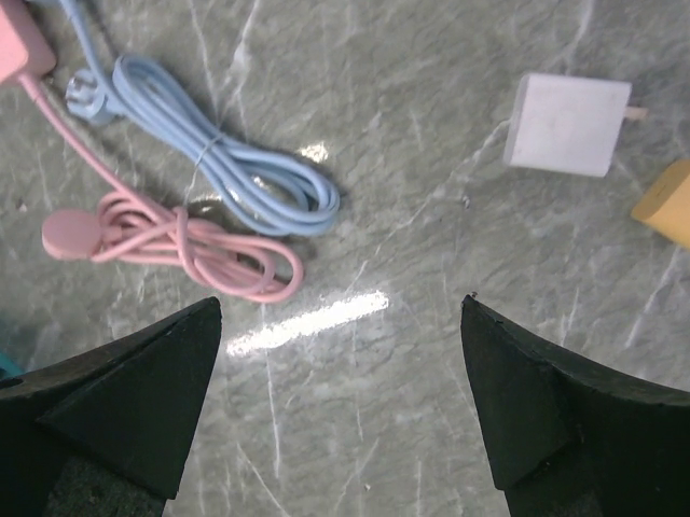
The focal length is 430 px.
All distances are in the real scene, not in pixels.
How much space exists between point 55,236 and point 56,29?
0.156 meters

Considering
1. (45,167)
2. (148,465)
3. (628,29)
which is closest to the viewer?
(148,465)

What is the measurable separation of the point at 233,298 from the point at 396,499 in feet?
0.741

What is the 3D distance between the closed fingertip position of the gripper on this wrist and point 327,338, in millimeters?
197

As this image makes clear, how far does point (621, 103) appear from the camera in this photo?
0.237 metres

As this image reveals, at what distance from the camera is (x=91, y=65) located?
29.1 centimetres

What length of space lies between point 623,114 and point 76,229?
36.5 cm

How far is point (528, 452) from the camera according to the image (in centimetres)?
8.9

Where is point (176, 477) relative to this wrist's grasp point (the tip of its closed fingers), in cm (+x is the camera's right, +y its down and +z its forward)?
(-4.3, 4.2, -3.4)

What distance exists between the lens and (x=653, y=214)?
253 mm

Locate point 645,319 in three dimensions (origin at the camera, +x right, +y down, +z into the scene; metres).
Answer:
(0.205, 0.044, 0.294)

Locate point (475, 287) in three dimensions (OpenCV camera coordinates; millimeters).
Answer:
(89, 22, 308)

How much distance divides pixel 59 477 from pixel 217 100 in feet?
0.924

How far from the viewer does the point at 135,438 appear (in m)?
0.094

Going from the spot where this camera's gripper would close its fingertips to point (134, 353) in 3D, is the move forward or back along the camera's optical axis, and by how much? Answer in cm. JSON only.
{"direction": "back", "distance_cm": 5.4}

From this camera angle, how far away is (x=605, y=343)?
30.3 centimetres

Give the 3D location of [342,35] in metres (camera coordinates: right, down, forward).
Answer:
(-0.007, -0.147, 0.279)

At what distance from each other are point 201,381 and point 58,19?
1.065 feet

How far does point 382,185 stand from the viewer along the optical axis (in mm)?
301

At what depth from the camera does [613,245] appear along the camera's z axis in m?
0.285

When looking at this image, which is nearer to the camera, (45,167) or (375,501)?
(45,167)

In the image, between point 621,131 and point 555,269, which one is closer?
point 621,131

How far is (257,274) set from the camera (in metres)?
0.313

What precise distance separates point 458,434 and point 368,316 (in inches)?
4.89

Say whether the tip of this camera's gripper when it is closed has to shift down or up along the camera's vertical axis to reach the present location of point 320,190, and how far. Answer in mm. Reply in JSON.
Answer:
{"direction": "up", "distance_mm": 64}

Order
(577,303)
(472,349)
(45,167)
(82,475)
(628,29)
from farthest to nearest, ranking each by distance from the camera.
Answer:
(45,167)
(577,303)
(628,29)
(472,349)
(82,475)

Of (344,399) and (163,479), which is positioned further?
(344,399)
